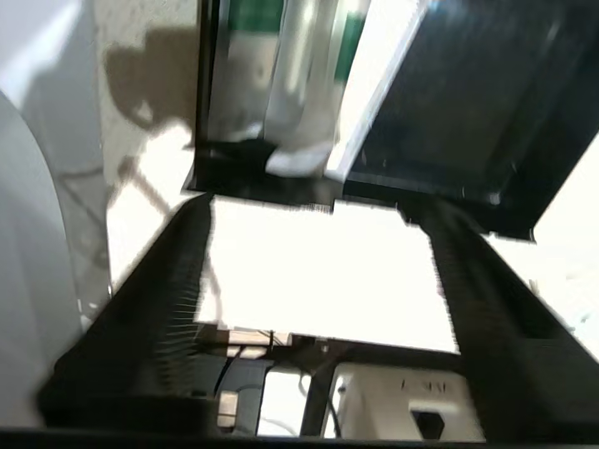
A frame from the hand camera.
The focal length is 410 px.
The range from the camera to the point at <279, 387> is 0.449 m.
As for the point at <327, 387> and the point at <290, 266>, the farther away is the point at <327, 387>.
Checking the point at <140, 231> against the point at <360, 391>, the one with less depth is the point at <140, 231>.
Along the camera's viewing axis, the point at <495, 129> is 0.269 m out.
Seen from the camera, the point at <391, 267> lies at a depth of 0.320 m.
